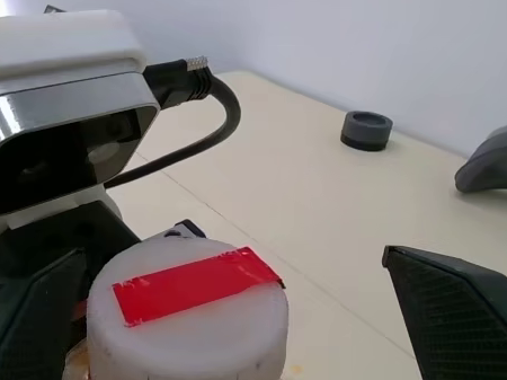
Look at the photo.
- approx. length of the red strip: 0.03 m
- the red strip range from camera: 0.09 m
